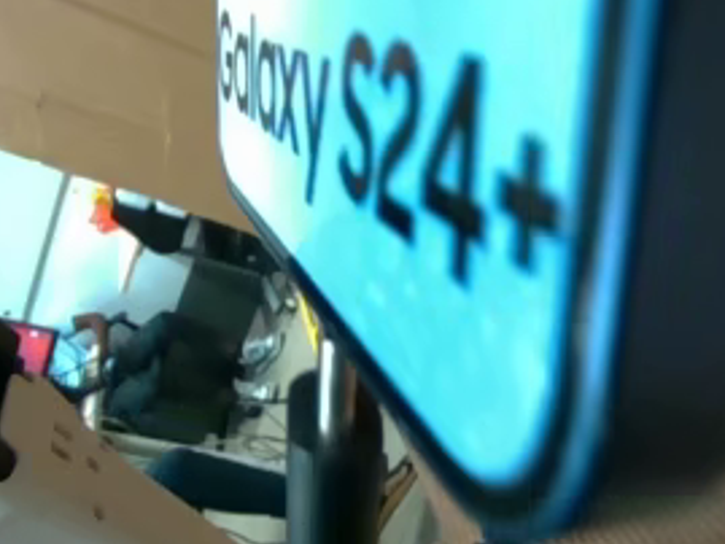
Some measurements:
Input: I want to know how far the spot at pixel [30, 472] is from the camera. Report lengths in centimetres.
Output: around 26 cm
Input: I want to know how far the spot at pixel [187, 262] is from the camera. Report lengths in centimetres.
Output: around 362 cm
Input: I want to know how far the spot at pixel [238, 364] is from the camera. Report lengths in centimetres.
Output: around 352 cm
